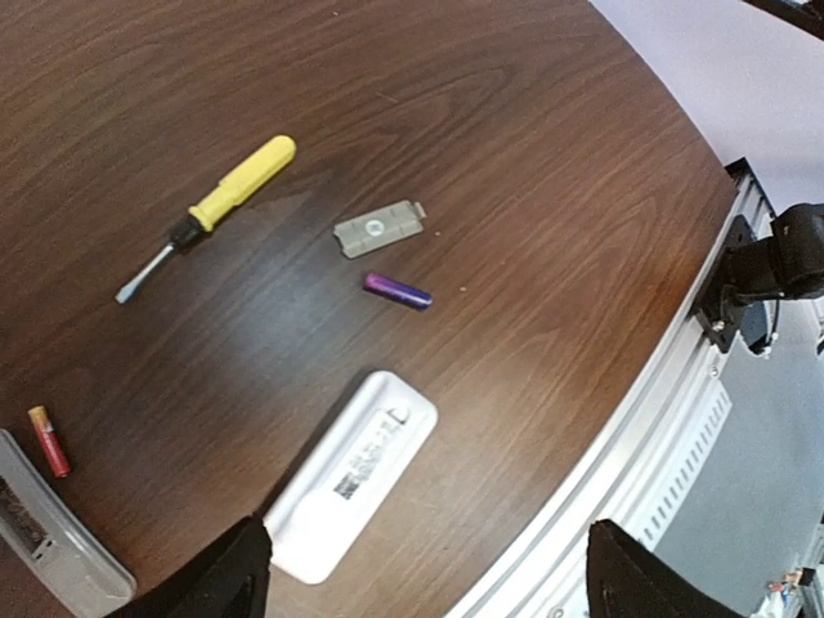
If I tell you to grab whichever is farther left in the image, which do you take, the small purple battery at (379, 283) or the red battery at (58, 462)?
the red battery
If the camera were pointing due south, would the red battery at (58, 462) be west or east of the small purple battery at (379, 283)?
east
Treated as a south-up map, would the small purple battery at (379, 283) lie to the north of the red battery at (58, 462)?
no
